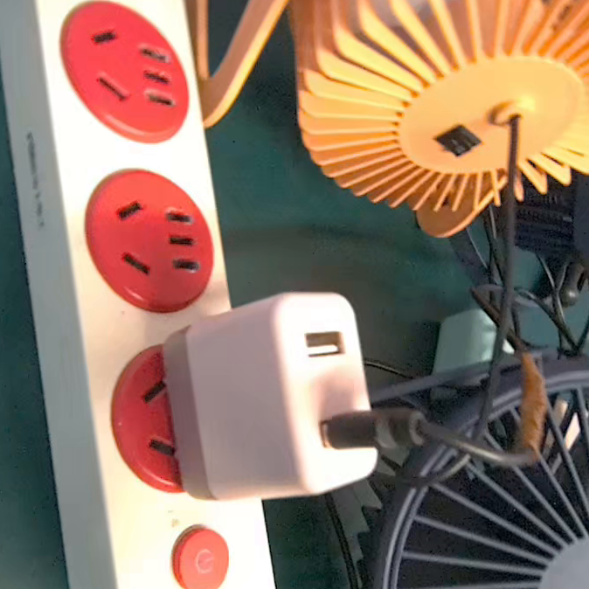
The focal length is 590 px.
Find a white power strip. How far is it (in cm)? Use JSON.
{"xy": [167, 557], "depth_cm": 13.8}
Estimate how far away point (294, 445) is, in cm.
11.4
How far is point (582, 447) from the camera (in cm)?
16.0
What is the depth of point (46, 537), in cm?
14.6
